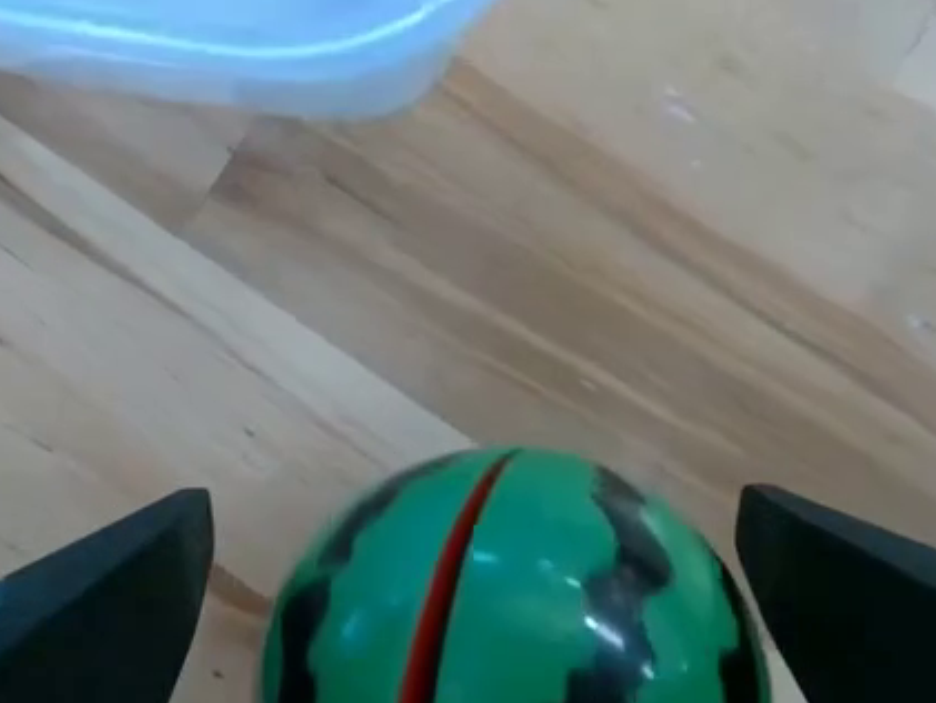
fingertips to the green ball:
4cm
